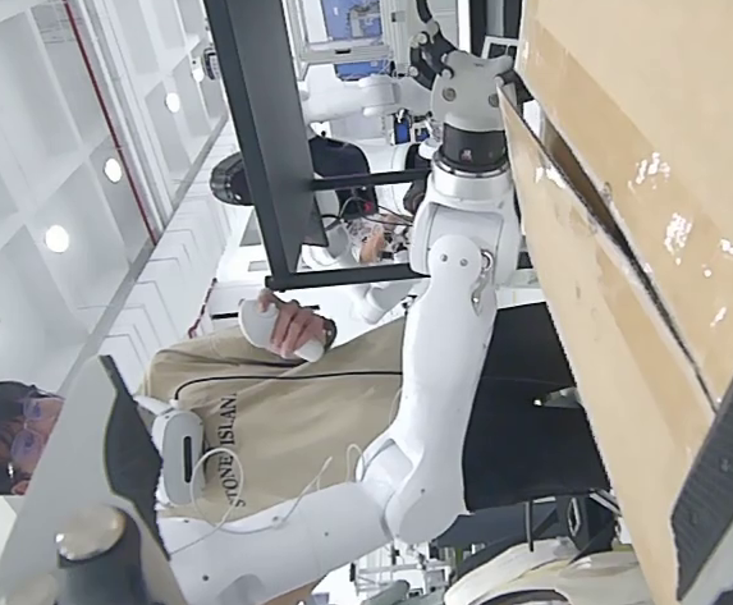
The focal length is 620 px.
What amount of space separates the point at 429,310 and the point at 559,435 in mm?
401

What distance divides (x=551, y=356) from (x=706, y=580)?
34.44 inches

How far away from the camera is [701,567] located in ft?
0.25

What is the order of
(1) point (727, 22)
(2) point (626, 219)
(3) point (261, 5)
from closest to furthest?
1. (1) point (727, 22)
2. (2) point (626, 219)
3. (3) point (261, 5)

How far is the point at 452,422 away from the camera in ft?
2.06

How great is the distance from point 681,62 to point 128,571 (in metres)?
0.15

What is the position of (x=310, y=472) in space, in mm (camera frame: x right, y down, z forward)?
(-93, 274, 988)

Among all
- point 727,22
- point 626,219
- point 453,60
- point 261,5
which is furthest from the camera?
point 261,5

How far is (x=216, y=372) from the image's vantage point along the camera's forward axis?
1082 mm

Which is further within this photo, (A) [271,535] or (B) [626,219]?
(A) [271,535]

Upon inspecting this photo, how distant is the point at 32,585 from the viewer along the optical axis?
82 mm

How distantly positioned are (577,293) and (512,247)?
33.6cm

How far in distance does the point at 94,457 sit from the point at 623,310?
166 mm

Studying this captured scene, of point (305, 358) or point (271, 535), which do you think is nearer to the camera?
point (271, 535)

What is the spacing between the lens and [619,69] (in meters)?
0.18

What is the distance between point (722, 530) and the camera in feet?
0.25

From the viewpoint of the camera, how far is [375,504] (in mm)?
644

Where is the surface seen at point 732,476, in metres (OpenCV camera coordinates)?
(0.050, 0.025, 0.080)

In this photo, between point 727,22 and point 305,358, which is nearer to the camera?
point 727,22

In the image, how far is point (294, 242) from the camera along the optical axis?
35.92 inches

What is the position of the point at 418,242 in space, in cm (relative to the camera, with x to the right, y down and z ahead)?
(4.6, -5.1, 60.7)

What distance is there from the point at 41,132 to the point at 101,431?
20.334 feet

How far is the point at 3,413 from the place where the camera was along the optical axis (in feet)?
3.58
